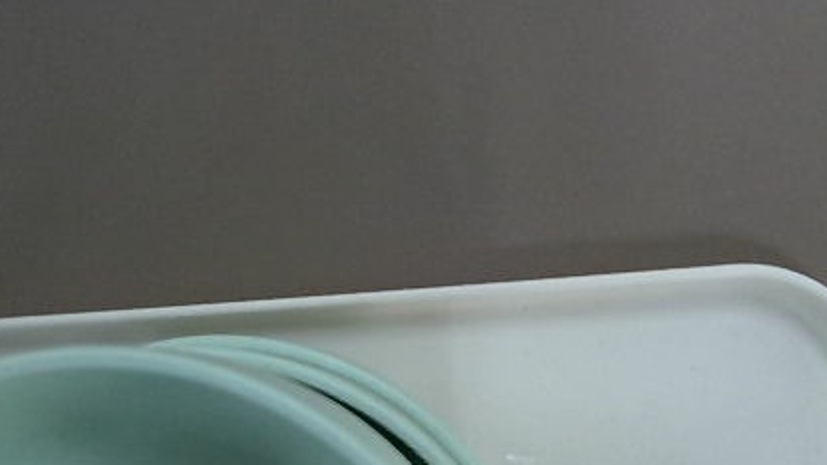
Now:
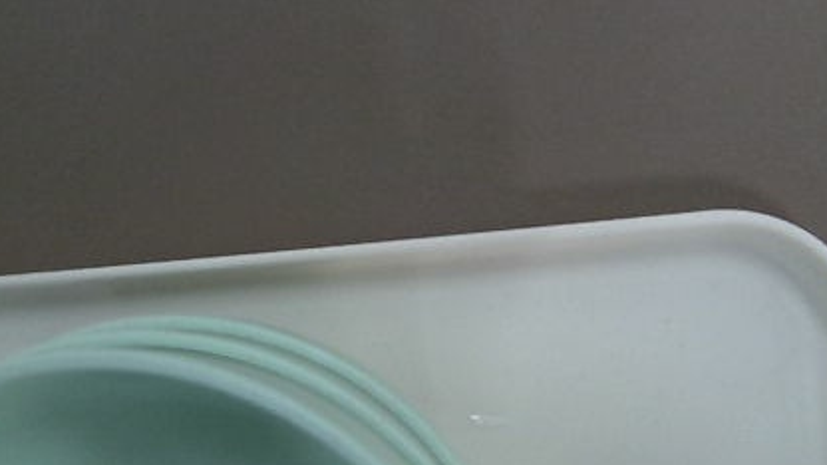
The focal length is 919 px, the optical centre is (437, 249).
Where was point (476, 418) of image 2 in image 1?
[508, 458]
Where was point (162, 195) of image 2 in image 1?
[214, 240]
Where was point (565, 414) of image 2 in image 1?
[594, 456]
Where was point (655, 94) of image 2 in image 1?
[681, 155]
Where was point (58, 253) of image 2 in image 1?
[112, 293]
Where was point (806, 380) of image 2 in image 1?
[823, 427]
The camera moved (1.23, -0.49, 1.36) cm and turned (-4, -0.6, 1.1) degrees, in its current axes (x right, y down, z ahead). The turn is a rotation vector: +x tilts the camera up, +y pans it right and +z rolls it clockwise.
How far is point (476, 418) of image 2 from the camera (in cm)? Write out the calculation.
Same point in image 1: (508, 458)
Lens distortion: small
Corrected for the turn = (508, 458) rotated by (4, 0.6, -1.1) degrees = (520, 390)
Disparity in x = 520 - 476 = 44 px
Pixels from centre = 520 - 437 = 83 px
Depth = (focal length * move right - pixels from centre * move ahead) / disparity = (919 * 1.23 - 83 * 1.36) / 44 = (1130.37 - 112.88) / 44 = 1017.49 / 44 = 23.1 cm
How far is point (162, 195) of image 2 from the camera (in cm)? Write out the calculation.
Same point in image 1: (214, 240)
Lens distortion: small
Corrected for the turn = (214, 240) rotated by (4, 0.6, -1.1) degrees = (223, 180)
Disparity in x = 223 - 162 = 61 px
Pixels from centre = 223 - 437 = -214 px
Depth = (focal length * move right - pixels from centre * move ahead) / disparity = (919 * 1.23 - (-214) * 1.36) / 61 = (1130.37 - (-291.04)) / 61 = 1421.41 / 61 = 23.3 cm
